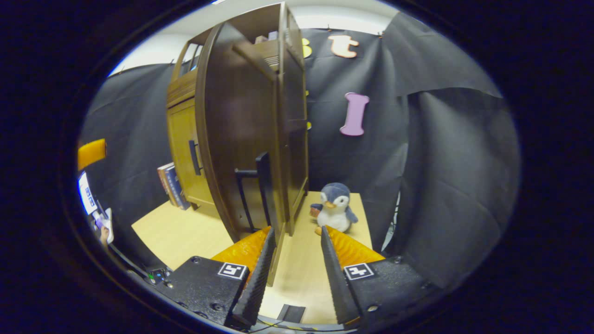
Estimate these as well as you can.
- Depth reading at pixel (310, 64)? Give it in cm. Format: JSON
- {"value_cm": 71}
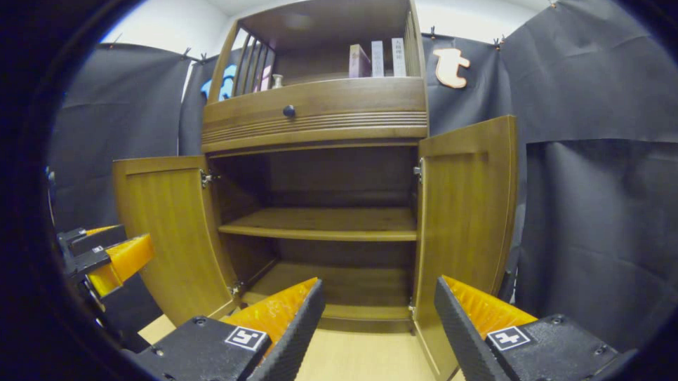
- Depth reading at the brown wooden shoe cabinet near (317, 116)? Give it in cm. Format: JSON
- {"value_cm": 42}
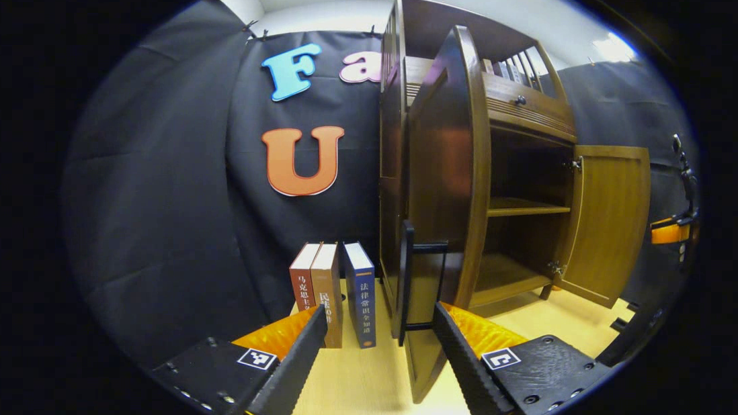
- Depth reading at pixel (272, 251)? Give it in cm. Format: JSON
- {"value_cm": 78}
